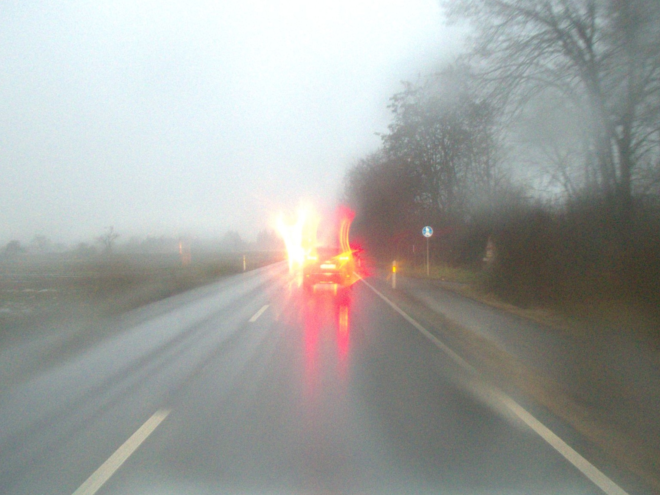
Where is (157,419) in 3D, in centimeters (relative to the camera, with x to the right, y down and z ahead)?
(-153, 145, 619)

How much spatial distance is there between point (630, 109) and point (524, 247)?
6.37 metres

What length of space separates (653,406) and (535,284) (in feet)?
51.1

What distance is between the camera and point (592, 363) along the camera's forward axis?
10562mm

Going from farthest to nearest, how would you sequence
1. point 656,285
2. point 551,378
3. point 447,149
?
point 447,149 → point 656,285 → point 551,378

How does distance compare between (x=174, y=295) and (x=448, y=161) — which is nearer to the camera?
(x=174, y=295)

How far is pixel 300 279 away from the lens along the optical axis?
76.5 feet

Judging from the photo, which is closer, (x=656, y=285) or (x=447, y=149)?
(x=656, y=285)

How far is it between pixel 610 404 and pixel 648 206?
755 cm

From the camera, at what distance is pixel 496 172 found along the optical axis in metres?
43.1

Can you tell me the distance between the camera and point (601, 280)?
16.7 meters

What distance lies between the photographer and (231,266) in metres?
46.1

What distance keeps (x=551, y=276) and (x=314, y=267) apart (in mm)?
7630

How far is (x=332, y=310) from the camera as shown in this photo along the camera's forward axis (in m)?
23.4

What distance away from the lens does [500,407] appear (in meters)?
6.98

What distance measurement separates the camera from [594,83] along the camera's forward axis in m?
25.8

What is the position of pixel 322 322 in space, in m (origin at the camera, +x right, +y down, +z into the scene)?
(-0.25, 2.40, 23.36)

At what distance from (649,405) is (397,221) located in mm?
34030

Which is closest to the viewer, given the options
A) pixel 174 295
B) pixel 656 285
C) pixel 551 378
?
pixel 551 378

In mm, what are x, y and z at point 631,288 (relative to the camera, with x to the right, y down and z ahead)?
(6264, 807, 14312)

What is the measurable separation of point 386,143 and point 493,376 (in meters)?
41.4

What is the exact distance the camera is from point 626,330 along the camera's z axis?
46.3 feet

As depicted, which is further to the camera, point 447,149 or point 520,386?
point 447,149
